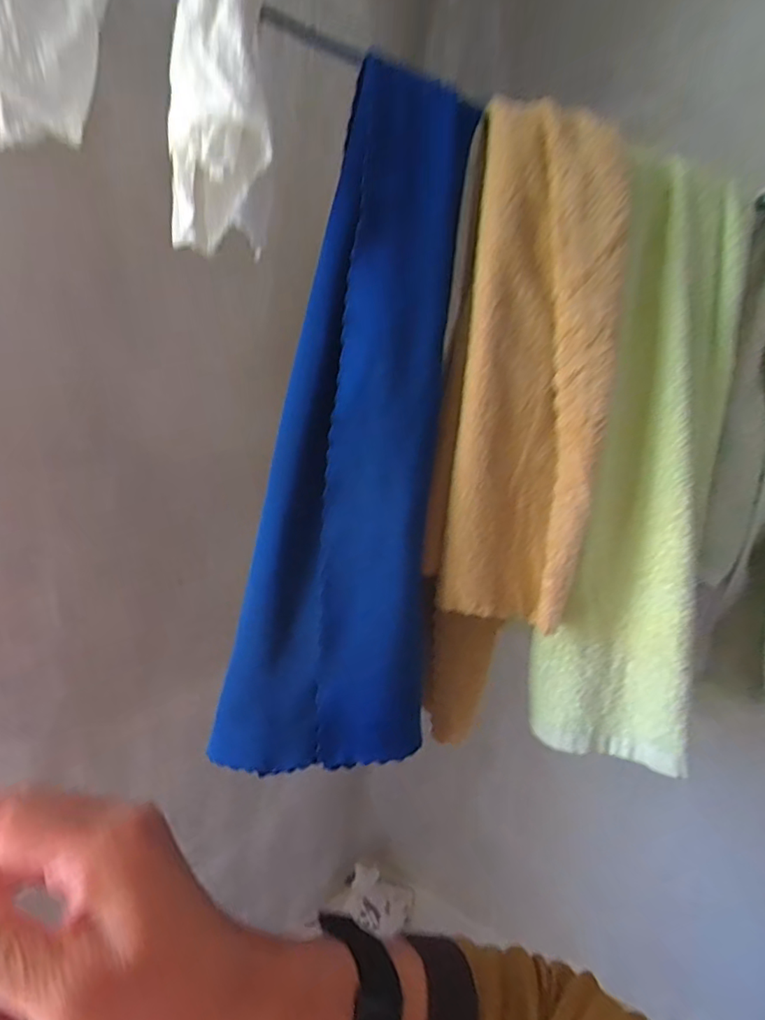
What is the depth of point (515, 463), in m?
0.324
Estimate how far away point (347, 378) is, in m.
0.291
